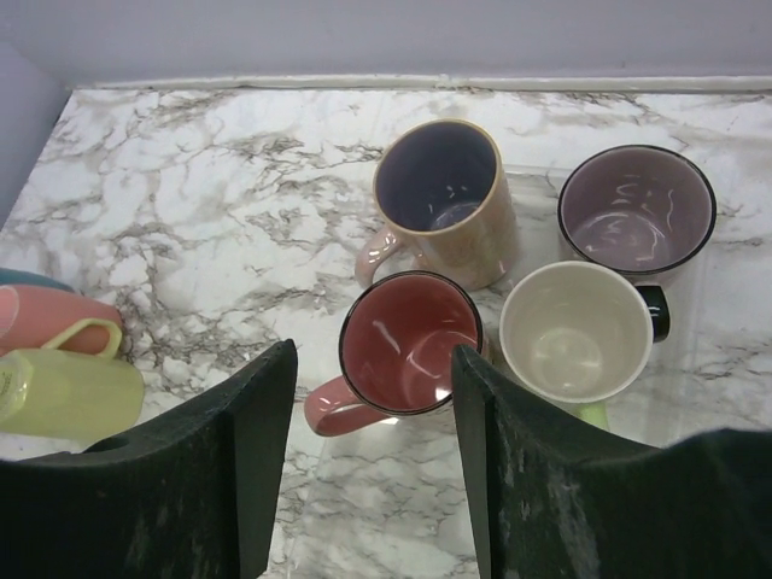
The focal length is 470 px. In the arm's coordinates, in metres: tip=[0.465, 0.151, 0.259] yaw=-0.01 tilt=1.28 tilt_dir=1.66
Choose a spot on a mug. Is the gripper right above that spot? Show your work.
Mug: at (443, 202)
Spot straight below the gripper: (483, 432)
Gap right in the picture ≈ -0.004 m
Gap up in the picture ≈ 0.157 m
Picture right, in the arm's axes = (cos(yaw), sin(yaw)) = (cos(-0.01), sin(-0.01)) = (1.000, -0.010)
Picture up, in the arm's axes = (-sin(yaw), cos(yaw)) = (0.010, 1.000)
Move = gap right × picture right + gap up × picture up = -0.004 × (1.000, -0.010) + 0.157 × (0.010, 1.000) = (-0.002, 0.157) m
Target = tip + move = (0.465, 0.151) + (-0.002, 0.157) = (0.463, 0.308) m
Distance to move = √((-0.002)² + 0.157²) = 0.157 m
Lined up (within 0.02 m)? 0.157 ≥ 0.02, so no
